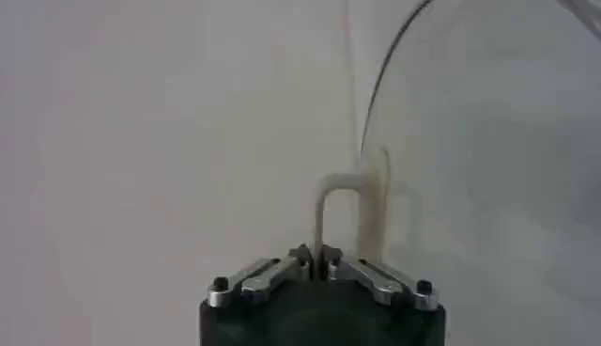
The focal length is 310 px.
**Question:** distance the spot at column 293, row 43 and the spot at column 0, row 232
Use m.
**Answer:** About 0.568 m.

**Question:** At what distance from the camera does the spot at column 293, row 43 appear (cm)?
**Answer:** It's roughly 43.0 cm from the lens.

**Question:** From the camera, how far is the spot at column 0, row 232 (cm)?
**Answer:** 51.3 cm, roughly.

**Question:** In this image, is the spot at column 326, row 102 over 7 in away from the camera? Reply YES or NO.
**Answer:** YES.

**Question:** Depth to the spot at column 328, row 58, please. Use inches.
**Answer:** Estimated at 16.8 in.

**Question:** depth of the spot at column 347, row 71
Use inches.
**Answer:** Around 16.8 in.

